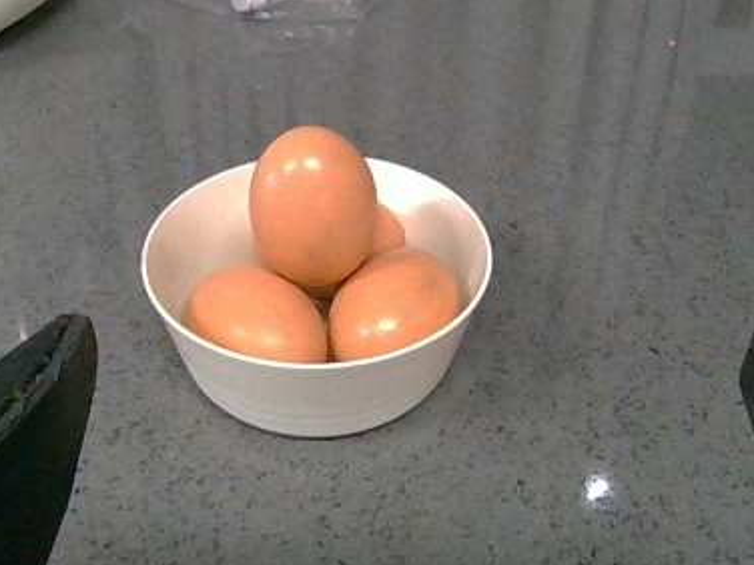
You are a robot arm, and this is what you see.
Q: What side-to-side motion aligns the claw with the white bowl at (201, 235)? (Unit: centimetres) Number only. Positive means right.
A: -6.2
Q: what is distance of the white bowl to the camera
(Unit: centimetres) Number only.
A: 30.3
